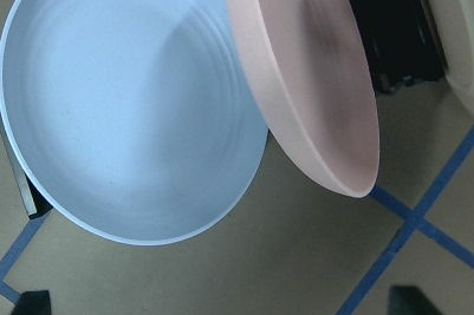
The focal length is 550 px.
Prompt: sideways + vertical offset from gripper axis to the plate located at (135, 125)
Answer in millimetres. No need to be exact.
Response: left by 39; up by 18

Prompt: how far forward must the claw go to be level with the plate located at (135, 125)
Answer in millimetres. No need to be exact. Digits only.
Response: 225

